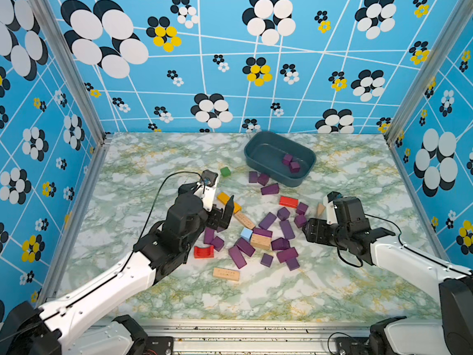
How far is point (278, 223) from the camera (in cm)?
98.2
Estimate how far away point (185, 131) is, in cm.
126.5
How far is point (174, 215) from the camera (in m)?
0.57
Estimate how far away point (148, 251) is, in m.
0.57
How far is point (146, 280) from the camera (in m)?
0.54
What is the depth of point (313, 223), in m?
0.84
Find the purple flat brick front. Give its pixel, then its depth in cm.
(282, 255), 91.7 cm
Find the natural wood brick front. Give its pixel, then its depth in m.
(221, 272), 0.871 m
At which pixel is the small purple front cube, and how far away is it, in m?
(266, 260), 0.899 m
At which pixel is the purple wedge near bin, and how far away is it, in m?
(273, 188), 1.071 m
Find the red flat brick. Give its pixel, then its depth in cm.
(292, 202), 101.4 cm
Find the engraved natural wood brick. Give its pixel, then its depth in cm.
(244, 220), 97.6 cm
